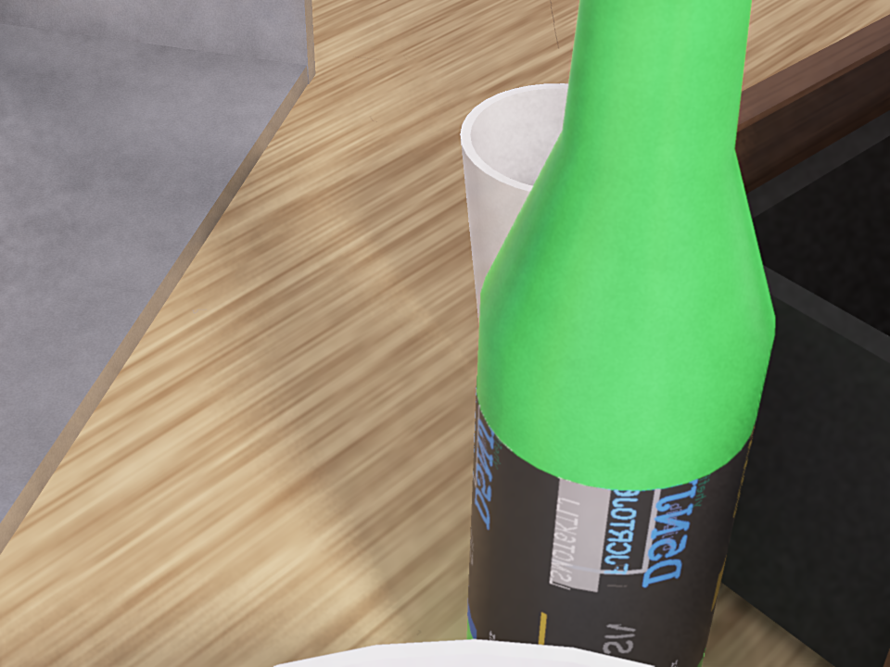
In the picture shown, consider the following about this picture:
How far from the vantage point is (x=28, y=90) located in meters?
0.596

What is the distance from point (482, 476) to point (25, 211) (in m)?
0.294

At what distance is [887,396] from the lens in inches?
12.29

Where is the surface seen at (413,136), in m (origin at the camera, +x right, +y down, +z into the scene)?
(-0.013, -0.085, 0.590)

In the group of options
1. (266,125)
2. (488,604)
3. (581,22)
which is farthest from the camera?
(266,125)

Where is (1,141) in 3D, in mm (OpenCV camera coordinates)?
(-183, -79, 564)

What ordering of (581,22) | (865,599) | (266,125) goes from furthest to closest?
(266,125) → (865,599) → (581,22)

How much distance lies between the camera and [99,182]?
542mm

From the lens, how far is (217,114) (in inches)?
22.95

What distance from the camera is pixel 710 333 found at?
25.5 centimetres

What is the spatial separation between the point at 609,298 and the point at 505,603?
0.091 metres

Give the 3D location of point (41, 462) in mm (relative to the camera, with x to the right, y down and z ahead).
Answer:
(-125, 40, 422)

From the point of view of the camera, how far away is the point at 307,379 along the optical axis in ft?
1.536

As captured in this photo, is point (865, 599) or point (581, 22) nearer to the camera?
point (581, 22)

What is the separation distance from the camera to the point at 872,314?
441mm

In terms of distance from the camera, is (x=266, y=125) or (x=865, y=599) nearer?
(x=865, y=599)

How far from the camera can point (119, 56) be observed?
0.620 metres

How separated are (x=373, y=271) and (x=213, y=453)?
0.108 metres

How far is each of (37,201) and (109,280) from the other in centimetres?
6.2

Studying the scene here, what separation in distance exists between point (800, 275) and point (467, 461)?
0.397 feet

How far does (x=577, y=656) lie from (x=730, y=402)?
0.194 ft

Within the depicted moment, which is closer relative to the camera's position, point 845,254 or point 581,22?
point 581,22

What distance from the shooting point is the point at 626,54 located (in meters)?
0.229
